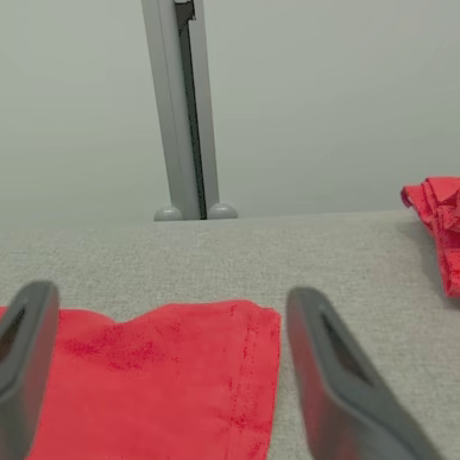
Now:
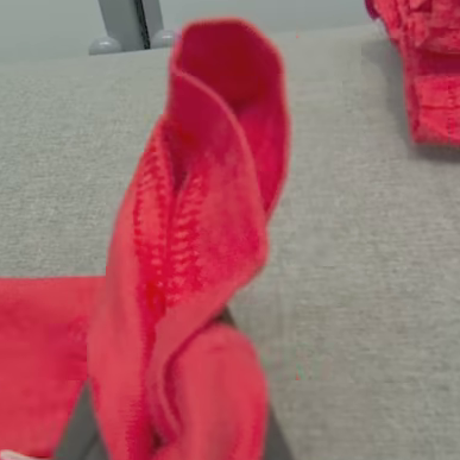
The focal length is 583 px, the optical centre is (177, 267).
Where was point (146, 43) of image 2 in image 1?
[203, 213]
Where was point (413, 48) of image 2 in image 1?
[443, 229]
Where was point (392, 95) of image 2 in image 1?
[426, 262]
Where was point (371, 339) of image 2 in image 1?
[428, 430]
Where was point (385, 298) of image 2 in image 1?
[436, 403]
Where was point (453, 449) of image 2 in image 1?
out of view
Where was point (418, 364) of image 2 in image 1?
out of view
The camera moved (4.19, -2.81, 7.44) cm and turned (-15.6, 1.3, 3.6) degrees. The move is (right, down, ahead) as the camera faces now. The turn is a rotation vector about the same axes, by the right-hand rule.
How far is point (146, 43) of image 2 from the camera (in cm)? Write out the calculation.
Match in image 1: (203, 213)
Lens distortion: small
Corrected for the turn = (203, 213) rotated by (15.6, -1.3, -3.6) degrees = (182, 43)
Parallax in x = 182 − 146 = 36 px
Pixels from centre = 182 − 177 = 5 px
Depth = (focal length × move right − pixels from centre × move ahead) ÷ parallax = (583 × 4.19 − 5 × 7.44) ÷ 36 = (2442.77 − 37.2) ÷ 36 = 2405.57 ÷ 36 = 66.8 cm
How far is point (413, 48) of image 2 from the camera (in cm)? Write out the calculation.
Match in image 1: (443, 229)
Lens distortion: small
Corrected for the turn = (443, 229) rotated by (15.6, -1.3, -3.6) degrees = (435, 46)
Parallax in x = 435 − 413 = 22 px
Pixels from centre = 435 − 177 = 258 px
Depth = (focal length × move right − pixels from centre × move ahead) ÷ parallax = (583 × 4.19 − 258 × 7.44) ÷ 22 = (2442.77 − 1919.52) ÷ 22 = 523.25 ÷ 22 = 23.8 cm
